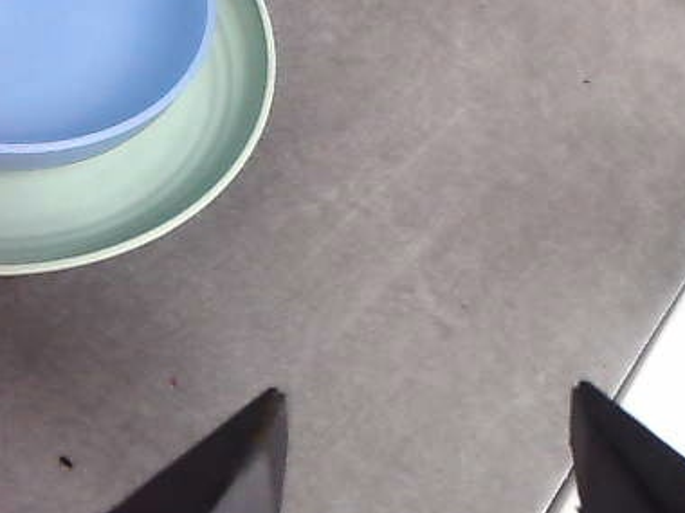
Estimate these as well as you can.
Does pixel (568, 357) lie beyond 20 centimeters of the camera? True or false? True.
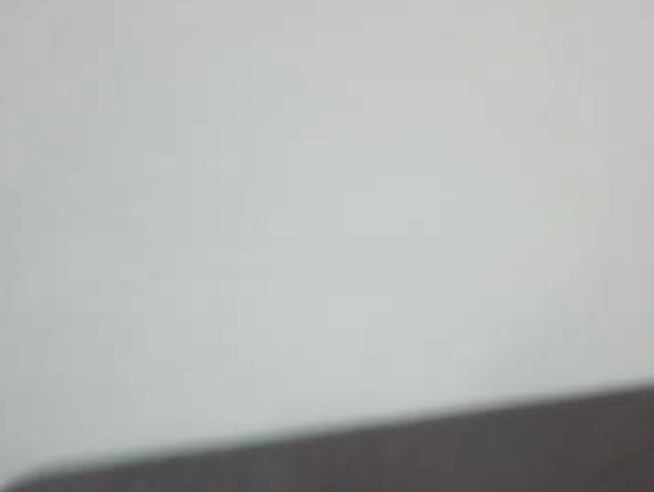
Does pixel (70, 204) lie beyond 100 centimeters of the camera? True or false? False.
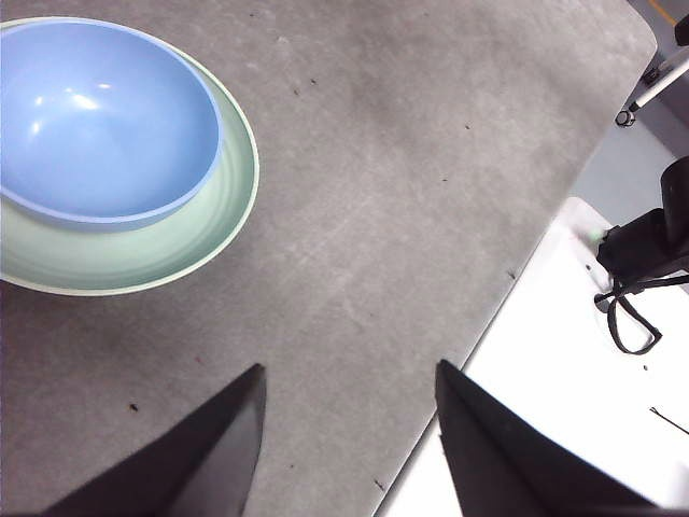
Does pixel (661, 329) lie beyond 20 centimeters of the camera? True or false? True.
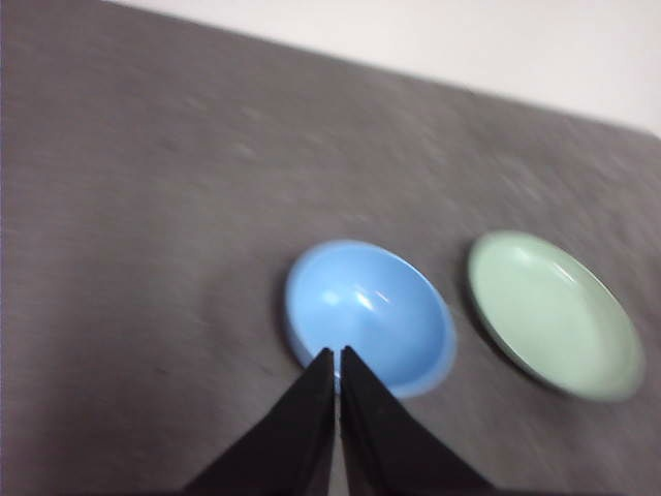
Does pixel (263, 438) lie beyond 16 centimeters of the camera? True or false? False.
